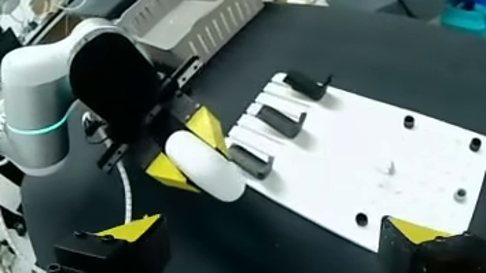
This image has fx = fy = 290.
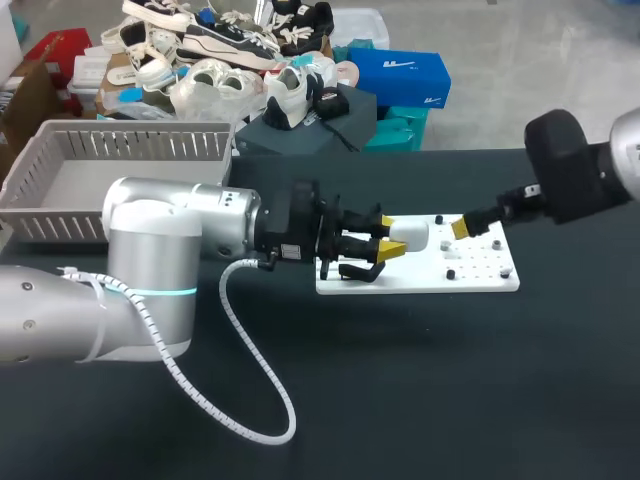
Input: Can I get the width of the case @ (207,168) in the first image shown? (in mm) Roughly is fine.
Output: 24 mm
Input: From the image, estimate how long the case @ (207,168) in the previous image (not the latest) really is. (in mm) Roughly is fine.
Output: 58 mm
